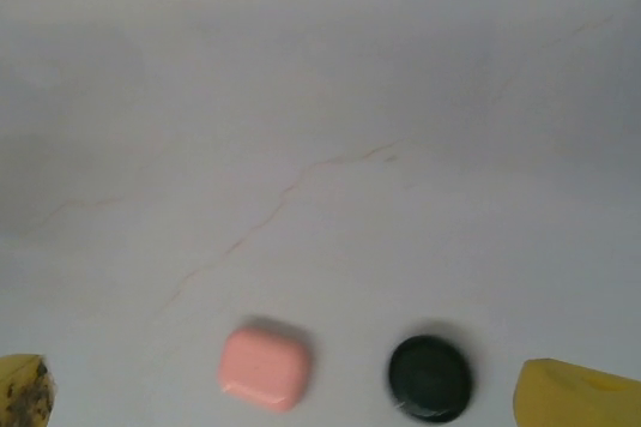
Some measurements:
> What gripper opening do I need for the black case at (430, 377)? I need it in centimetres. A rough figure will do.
5 centimetres
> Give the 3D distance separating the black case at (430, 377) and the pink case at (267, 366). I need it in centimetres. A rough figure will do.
10 centimetres
